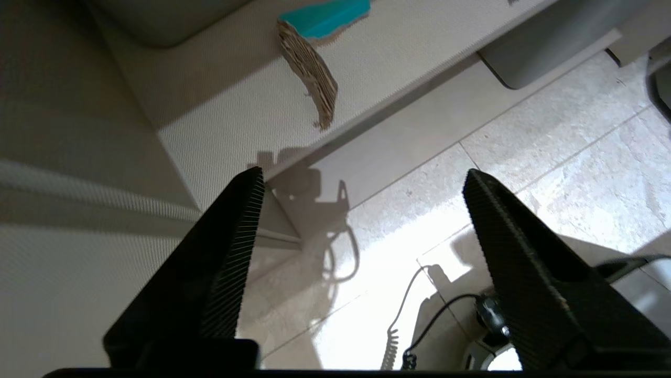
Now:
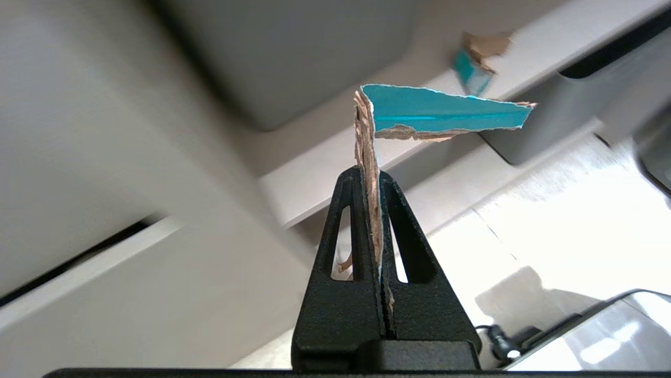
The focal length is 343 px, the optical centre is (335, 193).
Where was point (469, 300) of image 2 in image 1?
[450, 246]
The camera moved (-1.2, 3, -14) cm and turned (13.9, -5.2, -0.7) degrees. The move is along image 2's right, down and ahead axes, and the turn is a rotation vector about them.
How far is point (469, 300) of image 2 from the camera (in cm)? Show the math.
Same point in image 1: (450, 246)
Lens distortion: small
With the camera's turn undone = (450, 246) rotated by (-13.9, 5.2, 0.7) degrees = (495, 342)
Shift in y = 342 - 300 = 42 px
Pixels from centre = 342 - 193 = 149 px
Depth = (focal length * move down - pixels from centre * move ahead) / shift = (343 * 3 - 149 * (-14)) / 42 = (1029 - (-2086)) / 42 = 3115 / 42 = 74.2 cm
